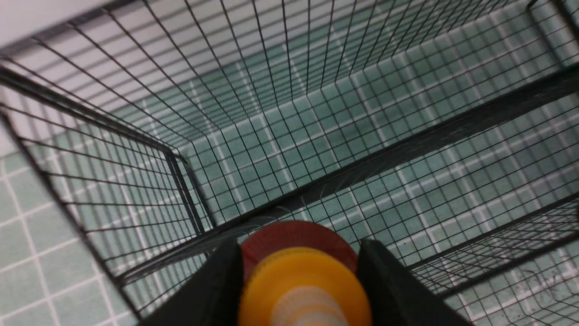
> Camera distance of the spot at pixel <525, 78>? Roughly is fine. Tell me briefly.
The depth of the spot at pixel <525, 78> is 15in.
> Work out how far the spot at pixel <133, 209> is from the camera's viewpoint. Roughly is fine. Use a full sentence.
In camera coordinates, the spot at pixel <133, 209> has a depth of 15in.
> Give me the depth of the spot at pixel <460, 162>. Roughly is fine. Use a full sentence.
From the viewpoint of this photo, the spot at pixel <460, 162> is 14in away.
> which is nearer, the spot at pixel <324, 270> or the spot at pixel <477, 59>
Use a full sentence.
When the spot at pixel <324, 270> and the spot at pixel <477, 59> are compared by distance to the camera, the closer is the spot at pixel <324, 270>.
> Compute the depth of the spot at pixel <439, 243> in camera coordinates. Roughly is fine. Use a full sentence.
Seen from the camera, the spot at pixel <439, 243> lies at a depth of 14in.
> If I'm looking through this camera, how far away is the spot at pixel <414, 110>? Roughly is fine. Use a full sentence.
The distance between the lens and the spot at pixel <414, 110> is 15in.
